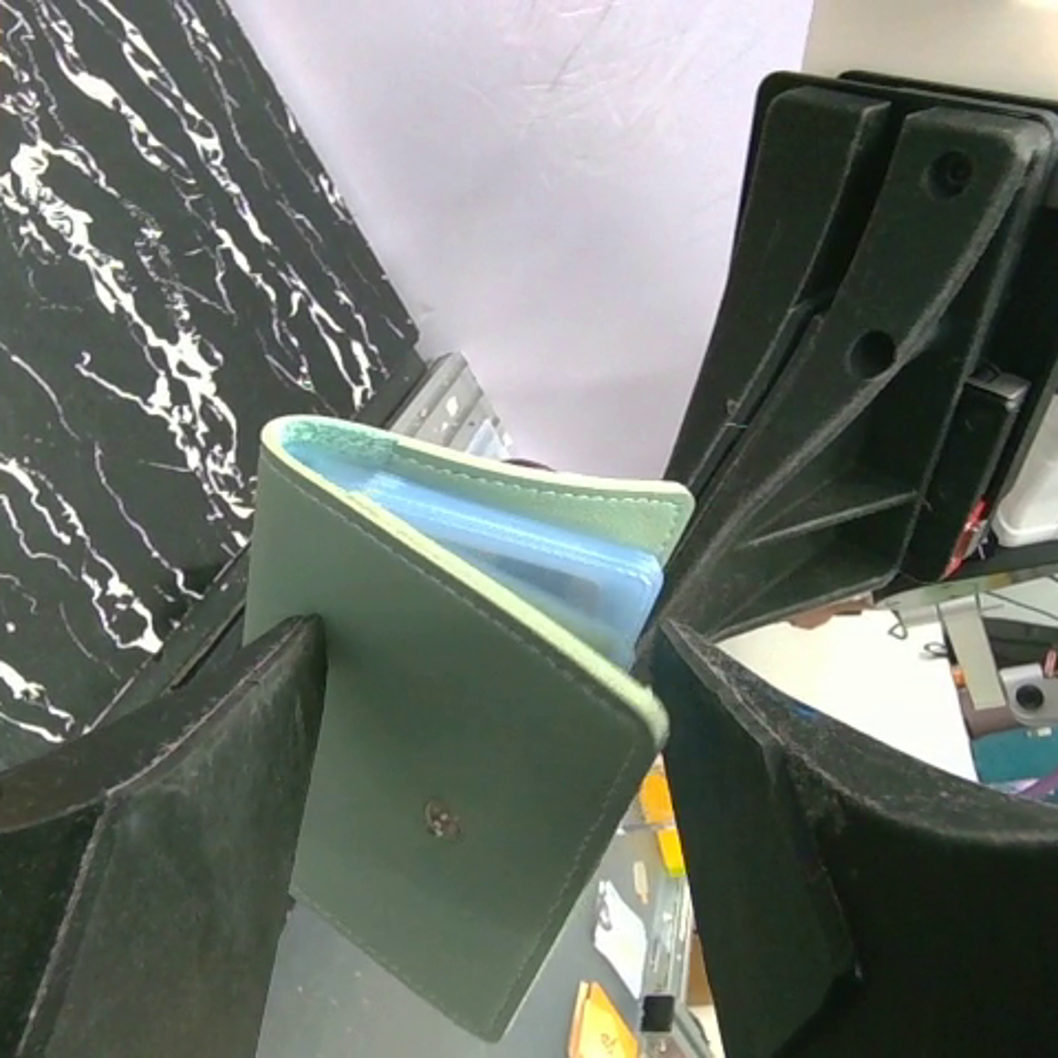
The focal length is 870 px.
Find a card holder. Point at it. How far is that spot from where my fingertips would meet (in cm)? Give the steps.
Where the fingertips would meet: at (486, 641), depth ≈ 14.9 cm
Card holder: at (481, 594), depth ≈ 12.6 cm
Forward = object depth − fingertip depth = 12.6 − 14.9 = -2.3 cm
Right of the fingertips ≈ 0.0 cm
Down from the fingertips ≈ -1.0 cm
Total distance = √(forward² + right² + down²) = √((-2.3)² + 0.0² + (-1.0)²) = 2.5 cm
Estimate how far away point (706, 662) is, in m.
0.12
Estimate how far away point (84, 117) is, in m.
0.45
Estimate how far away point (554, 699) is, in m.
0.13
